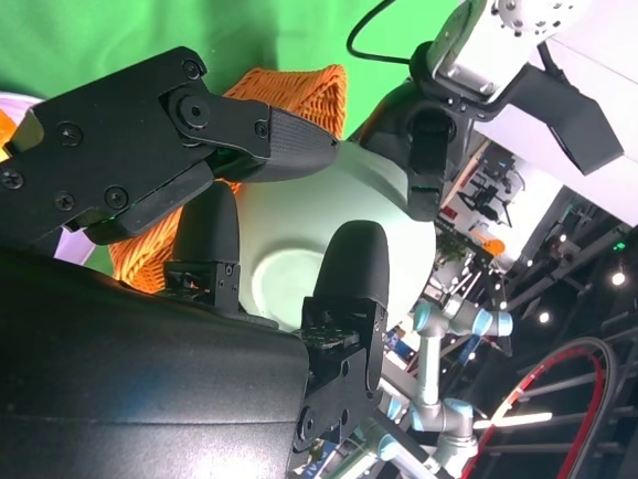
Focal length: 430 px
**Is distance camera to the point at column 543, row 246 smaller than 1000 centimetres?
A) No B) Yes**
B

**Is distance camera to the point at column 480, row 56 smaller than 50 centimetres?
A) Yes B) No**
A

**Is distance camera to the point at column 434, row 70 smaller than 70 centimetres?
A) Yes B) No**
A

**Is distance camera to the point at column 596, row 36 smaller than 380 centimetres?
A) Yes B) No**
A

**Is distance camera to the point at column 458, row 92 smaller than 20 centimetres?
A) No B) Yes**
A

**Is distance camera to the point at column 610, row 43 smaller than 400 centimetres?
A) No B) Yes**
B

